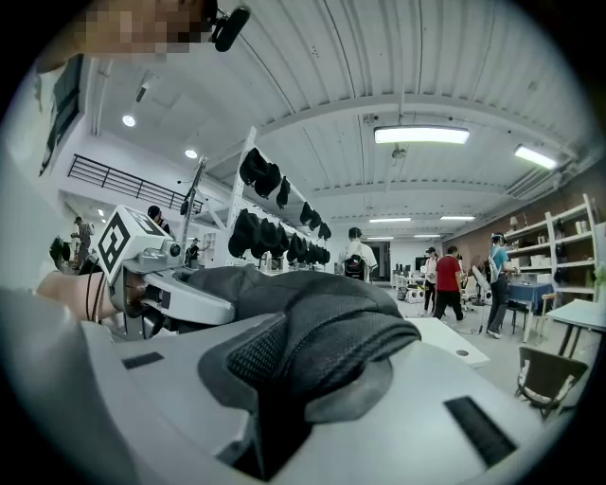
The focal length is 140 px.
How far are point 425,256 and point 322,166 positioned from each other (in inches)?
208.76

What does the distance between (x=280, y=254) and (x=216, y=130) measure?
211.8 cm

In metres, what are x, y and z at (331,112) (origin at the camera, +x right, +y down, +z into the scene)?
(0.324, -1.404, 1.190)

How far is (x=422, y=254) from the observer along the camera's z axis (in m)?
4.565

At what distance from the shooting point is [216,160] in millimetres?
930

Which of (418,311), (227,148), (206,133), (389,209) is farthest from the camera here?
(389,209)

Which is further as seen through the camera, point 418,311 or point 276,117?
point 418,311

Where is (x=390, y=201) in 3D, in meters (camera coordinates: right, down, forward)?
(2.417, -1.150, 3.431)

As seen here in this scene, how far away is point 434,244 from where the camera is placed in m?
4.376

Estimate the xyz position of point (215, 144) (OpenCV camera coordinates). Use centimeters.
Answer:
(-140.0, -161.4, 184.0)

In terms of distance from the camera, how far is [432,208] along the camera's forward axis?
11.108 ft

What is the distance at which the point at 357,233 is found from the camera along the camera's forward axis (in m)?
1.985

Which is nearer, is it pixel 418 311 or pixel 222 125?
pixel 222 125

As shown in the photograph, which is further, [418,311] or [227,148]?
[418,311]

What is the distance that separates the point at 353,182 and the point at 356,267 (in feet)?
6.601

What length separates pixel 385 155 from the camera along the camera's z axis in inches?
76.52

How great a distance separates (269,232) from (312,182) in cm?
256.7

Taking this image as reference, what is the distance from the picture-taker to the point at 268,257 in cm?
97.0

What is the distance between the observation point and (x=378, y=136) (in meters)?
1.273

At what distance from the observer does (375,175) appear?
252.7 centimetres

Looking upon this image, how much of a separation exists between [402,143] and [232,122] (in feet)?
8.089

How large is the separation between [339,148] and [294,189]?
1330 mm

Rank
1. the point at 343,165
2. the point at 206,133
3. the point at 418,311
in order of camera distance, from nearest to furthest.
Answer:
the point at 206,133
the point at 343,165
the point at 418,311
